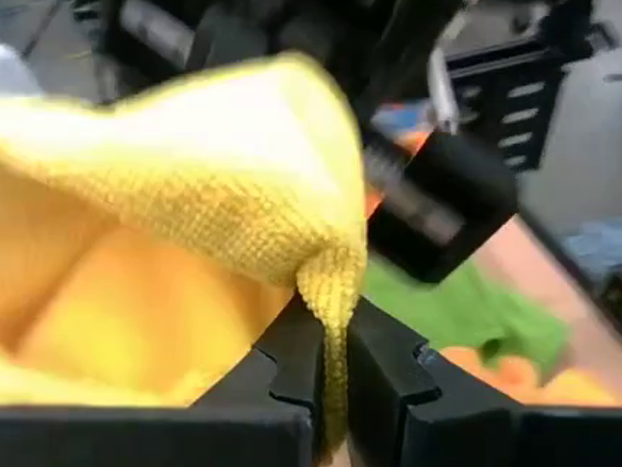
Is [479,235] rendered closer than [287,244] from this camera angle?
No

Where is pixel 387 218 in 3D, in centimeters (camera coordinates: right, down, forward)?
(2.8, -0.6, 17.6)

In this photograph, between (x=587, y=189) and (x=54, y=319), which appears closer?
(x=54, y=319)

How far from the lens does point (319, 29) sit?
0.171m

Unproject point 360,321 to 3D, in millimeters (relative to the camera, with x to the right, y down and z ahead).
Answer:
(9, 16, 85)

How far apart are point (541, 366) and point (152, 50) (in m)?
0.346

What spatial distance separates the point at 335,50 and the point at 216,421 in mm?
161

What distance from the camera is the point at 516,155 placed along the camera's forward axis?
819 mm

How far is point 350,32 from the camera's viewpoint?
16.6 cm

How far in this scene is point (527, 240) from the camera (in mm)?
480

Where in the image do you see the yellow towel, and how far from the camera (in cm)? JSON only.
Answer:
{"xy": [329, 295], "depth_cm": 9.3}

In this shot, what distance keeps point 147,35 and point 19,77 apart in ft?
8.031

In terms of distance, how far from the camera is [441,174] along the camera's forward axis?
16.2 cm

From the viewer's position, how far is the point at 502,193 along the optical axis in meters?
0.158

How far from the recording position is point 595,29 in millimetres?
712

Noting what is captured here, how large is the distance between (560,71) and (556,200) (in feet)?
3.318

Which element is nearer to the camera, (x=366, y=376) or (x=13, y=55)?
(x=366, y=376)

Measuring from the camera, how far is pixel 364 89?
0.570 ft
